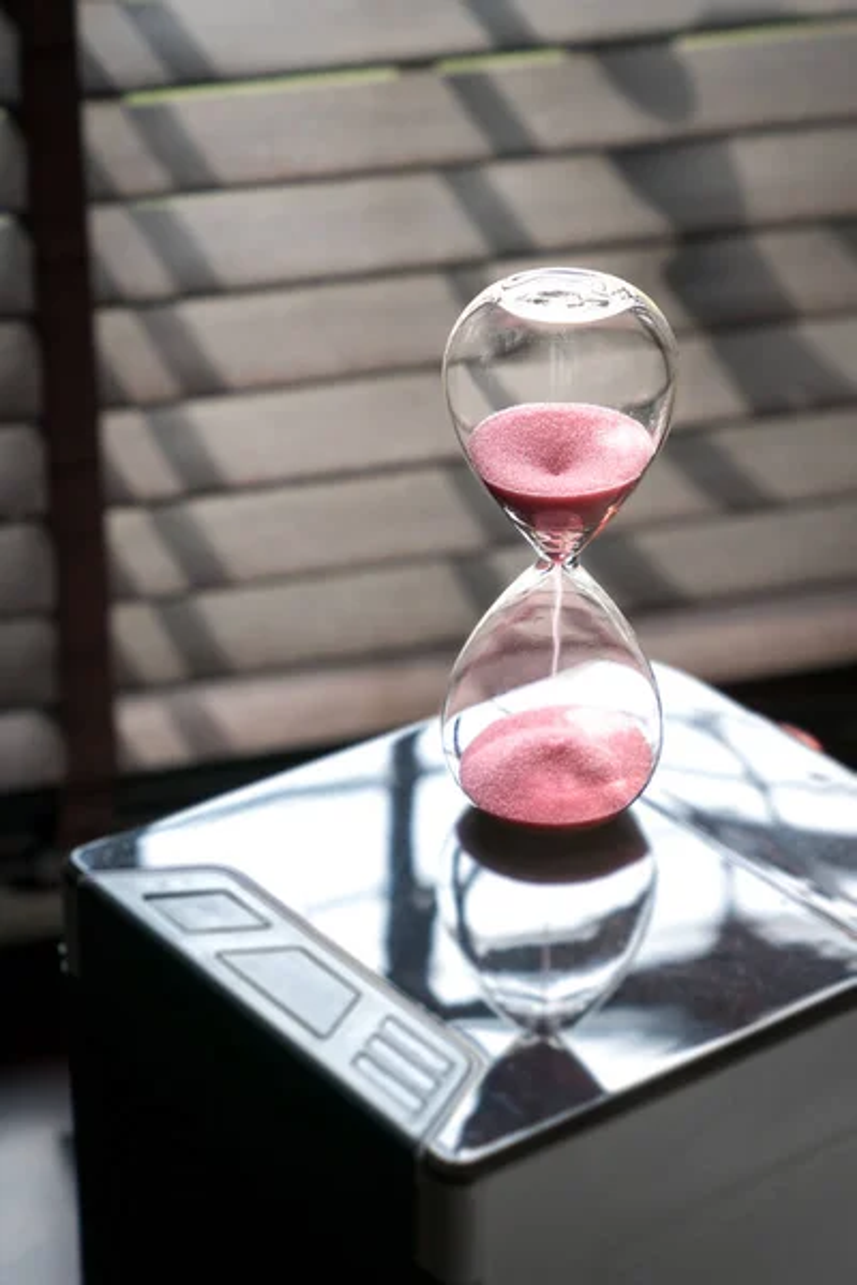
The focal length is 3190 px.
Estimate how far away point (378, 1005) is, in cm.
78.3
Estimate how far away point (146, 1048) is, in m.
0.826
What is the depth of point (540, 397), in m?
0.793
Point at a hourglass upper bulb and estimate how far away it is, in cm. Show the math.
Position in the image: (560, 399)
Endpoints: (558, 560), (562, 268)
Apparent span = sqrt((562 - 558)**2 + (560 - 268)**2) = 292 px
Real span ~ 7.3 cm
Depth = focal length * real span / apparent span = 3190 * 7.3 / 292 = 79.8 cm
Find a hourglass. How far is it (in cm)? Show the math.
Position in the image: (560, 491)
Endpoints: (551, 825), (564, 268)
Apparent span = sqrt((564 - 551)**2 + (825 - 268)**2) = 557 px
Real span ~ 14.1 cm
Depth = focal length * real span / apparent span = 3190 * 14.1 / 557 = 80.8 cm
